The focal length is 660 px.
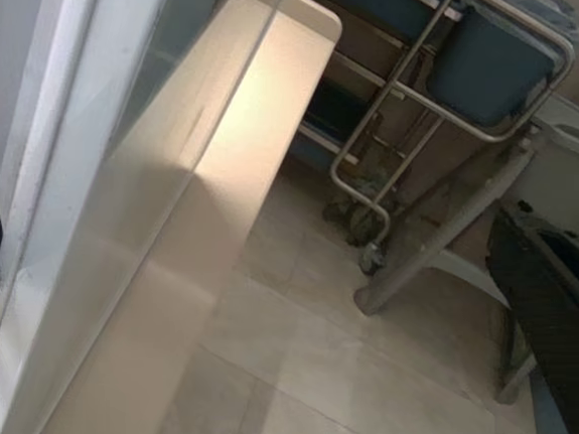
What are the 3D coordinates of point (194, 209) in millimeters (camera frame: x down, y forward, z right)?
(-5, 522, -77)

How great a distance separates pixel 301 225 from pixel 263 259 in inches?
10.42

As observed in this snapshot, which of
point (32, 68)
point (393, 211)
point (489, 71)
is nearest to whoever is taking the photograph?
point (32, 68)

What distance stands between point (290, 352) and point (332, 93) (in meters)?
0.78

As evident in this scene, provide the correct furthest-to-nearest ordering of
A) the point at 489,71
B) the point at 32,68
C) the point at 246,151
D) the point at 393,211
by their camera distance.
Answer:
the point at 393,211, the point at 489,71, the point at 246,151, the point at 32,68

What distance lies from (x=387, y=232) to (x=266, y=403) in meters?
0.74

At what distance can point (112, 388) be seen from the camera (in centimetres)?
36.8

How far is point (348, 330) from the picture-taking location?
75.31 inches

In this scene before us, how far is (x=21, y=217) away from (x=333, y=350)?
1734 mm

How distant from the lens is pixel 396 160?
81.03 inches

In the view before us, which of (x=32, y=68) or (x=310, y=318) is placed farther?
(x=310, y=318)

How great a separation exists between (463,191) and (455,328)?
21.26 inches

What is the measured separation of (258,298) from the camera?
5.864 feet

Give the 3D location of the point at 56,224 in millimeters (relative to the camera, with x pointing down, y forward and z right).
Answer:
(1, 139, -51)

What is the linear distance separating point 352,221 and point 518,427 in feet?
2.60

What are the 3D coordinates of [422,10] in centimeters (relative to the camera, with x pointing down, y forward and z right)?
(-51.7, 175.8, 32.3)

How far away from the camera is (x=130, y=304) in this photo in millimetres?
419

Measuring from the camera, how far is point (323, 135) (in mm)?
1975

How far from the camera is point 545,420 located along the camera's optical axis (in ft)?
6.68

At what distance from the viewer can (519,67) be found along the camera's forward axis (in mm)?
1723

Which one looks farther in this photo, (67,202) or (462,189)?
(462,189)

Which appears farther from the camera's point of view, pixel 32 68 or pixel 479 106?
pixel 479 106

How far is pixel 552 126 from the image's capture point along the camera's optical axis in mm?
1759
